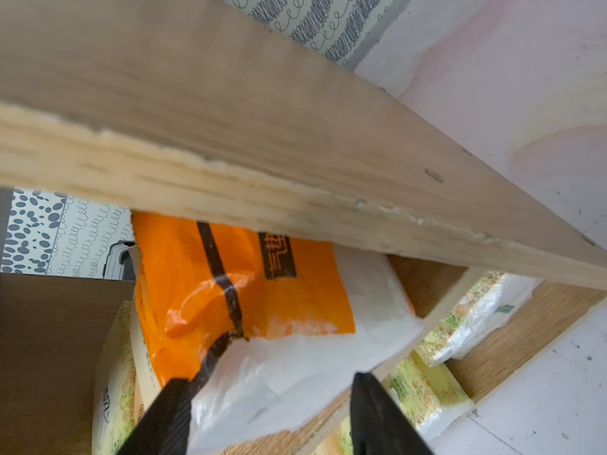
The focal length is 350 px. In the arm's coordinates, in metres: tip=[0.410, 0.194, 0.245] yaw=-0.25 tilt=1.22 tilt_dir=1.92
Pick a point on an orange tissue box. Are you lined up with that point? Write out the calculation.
Orange tissue box: pixel (227, 290)
Spot straight below the gripper: (271, 393)
Error right in the image: about -0.009 m
Error up in the image: about 0.027 m
Image right, in the arm's axes = (cos(yaw), sin(yaw)) = (cos(-0.25), sin(-0.25)) = (0.969, -0.247)
Image up, in the arm's axes = (-sin(yaw), cos(yaw)) = (0.247, 0.969)
Move = error right * image right + error up * image up = -0.009 * (0.969, -0.247) + 0.027 * (0.247, 0.969) = (-0.002, 0.028) m
Target = tip + move = (0.410, 0.194) + (-0.002, 0.028) = (0.408, 0.222) m
Distance to move = sqrt((-0.002)^2 + 0.028^2) = 0.028 m
Lined up (within 0.02 m)? 0.028 >= 0.02, so no
